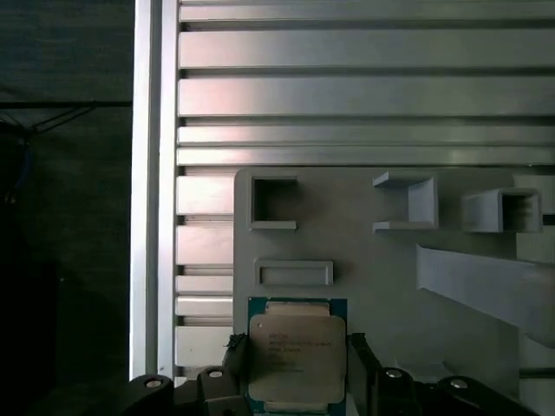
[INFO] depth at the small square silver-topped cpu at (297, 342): 15.1 cm.
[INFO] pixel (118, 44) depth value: 116.5 cm.
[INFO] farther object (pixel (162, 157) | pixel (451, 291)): Pixel (162, 157).
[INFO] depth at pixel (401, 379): 10.8 cm.
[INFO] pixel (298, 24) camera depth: 28.1 cm.
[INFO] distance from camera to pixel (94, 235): 111.7 cm.
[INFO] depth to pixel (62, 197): 112.8 cm.
